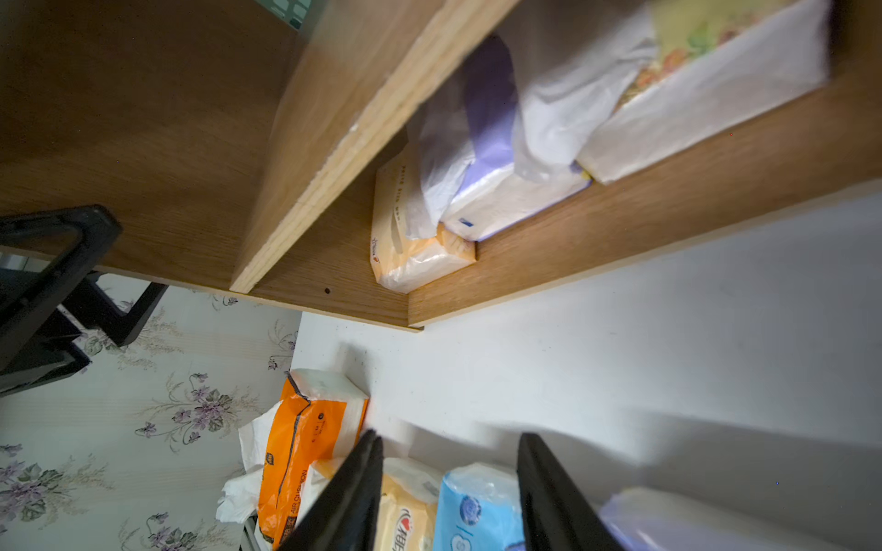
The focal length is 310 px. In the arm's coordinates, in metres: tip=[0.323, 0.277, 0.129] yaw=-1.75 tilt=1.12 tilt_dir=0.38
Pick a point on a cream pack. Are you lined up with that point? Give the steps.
Cream pack: at (410, 253)
Going straight down, the gripper lands at: (607, 436)
Gap right in the image ≈ -0.109 m
Gap up in the image ≈ 0.124 m
Image right, in the arm's axes = (cos(yaw), sin(yaw)) = (cos(-1.75), sin(-1.75)) = (-0.178, -0.984)
Image up, in the arm's axes = (-sin(yaw), cos(yaw)) = (0.984, -0.178)
Move = gap right × image right + gap up × image up = -0.109 × (-0.178, -0.984) + 0.124 × (0.984, -0.178) = (0.141, 0.085) m
New position = tip + move = (0.323, 0.277) + (0.141, 0.085) = (0.464, 0.362) m
Length of the move = √(0.141² + 0.085²) = 0.165 m
Lined up (within 0.02 m)? 0.165 ≥ 0.02, so no
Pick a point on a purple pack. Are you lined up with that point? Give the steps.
Purple pack: at (491, 157)
Going straight down, the gripper lands at: (607, 436)
Gap right in the image ≈ -0.003 m
Gap up in the image ≈ 0.133 m
Image right, in the arm's axes = (cos(yaw), sin(yaw)) = (cos(-1.75), sin(-1.75)) = (-0.178, -0.984)
Image up, in the arm's axes = (-sin(yaw), cos(yaw)) = (0.984, -0.178)
Move = gap right × image right + gap up × image up = -0.003 × (-0.178, -0.984) + 0.133 × (0.984, -0.178) = (0.131, -0.021) m
New position = tip + move = (0.323, 0.277) + (0.131, -0.021) = (0.454, 0.256) m
Length of the move = √(0.131² + (-0.021)²) = 0.133 m
Lined up (within 0.02 m)? 0.133 ≥ 0.02, so no
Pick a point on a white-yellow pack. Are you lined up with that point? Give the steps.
White-yellow pack: at (707, 95)
Going straight down, the gripper lands at: (607, 436)
Gap right in the image ≈ 0.085 m
Gap up in the image ≈ 0.121 m
Image right, in the arm's axes = (cos(yaw), sin(yaw)) = (cos(-1.75), sin(-1.75)) = (-0.178, -0.984)
Image up, in the arm's axes = (-sin(yaw), cos(yaw)) = (0.984, -0.178)
Move = gap right × image right + gap up × image up = 0.085 × (-0.178, -0.984) + 0.121 × (0.984, -0.178) = (0.104, -0.105) m
New position = tip + move = (0.323, 0.277) + (0.104, -0.105) = (0.427, 0.172) m
Length of the move = √(0.104² + (-0.105)²) = 0.148 m
Lined up (within 0.02 m)? 0.148 ≥ 0.02, so no
